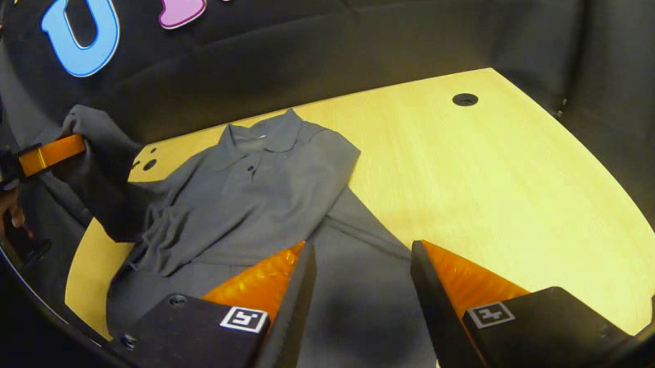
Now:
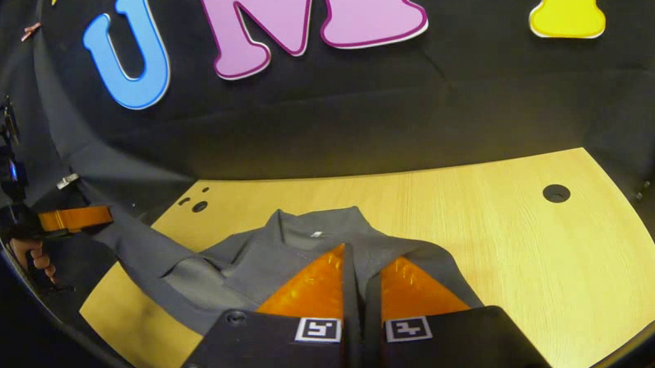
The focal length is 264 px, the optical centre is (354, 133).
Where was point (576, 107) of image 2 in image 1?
[475, 29]
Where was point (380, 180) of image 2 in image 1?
[306, 108]
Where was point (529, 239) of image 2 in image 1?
[443, 132]
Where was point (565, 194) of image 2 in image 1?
[473, 100]
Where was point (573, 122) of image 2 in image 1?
[472, 41]
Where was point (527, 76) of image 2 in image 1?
[421, 3]
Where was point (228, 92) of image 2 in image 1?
[170, 40]
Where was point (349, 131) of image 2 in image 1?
[274, 63]
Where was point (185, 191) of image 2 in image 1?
[135, 157]
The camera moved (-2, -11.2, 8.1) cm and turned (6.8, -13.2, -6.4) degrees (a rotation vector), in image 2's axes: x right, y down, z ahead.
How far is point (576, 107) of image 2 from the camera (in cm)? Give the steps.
In image 1: (475, 29)
Lens distortion: too large to triangulate
Depth by eye: about 37.2 cm
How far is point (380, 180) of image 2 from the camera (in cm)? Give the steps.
In image 1: (306, 108)
Lens distortion: too large to triangulate
Depth by eye: about 55.6 cm
